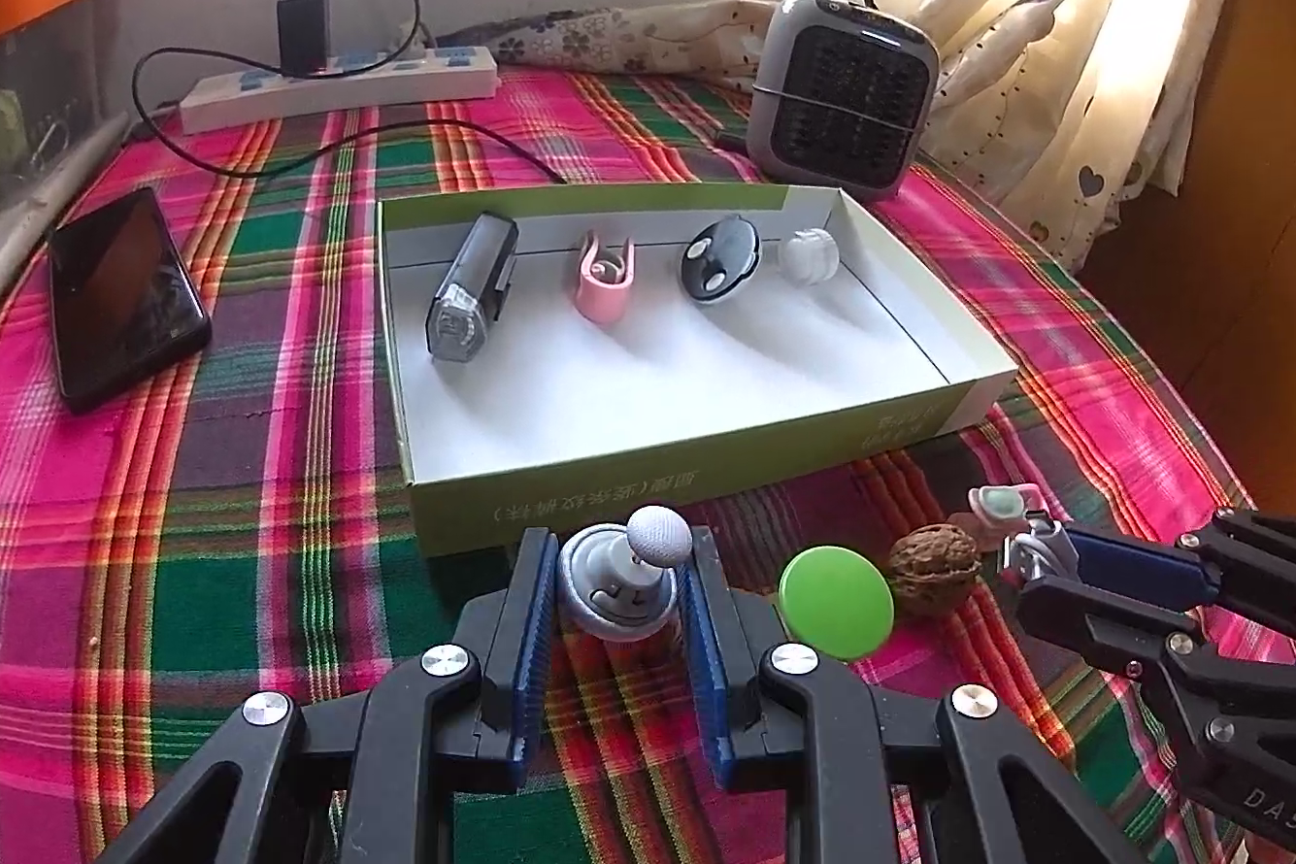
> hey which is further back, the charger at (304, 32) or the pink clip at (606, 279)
The charger
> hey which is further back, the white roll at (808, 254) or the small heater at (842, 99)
The small heater
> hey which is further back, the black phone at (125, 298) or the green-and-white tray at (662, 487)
The black phone
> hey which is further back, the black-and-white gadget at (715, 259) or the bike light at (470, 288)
The black-and-white gadget
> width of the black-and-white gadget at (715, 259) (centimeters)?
Roughly 4.2 cm
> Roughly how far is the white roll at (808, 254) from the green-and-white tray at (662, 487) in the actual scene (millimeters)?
Roughly 159 mm
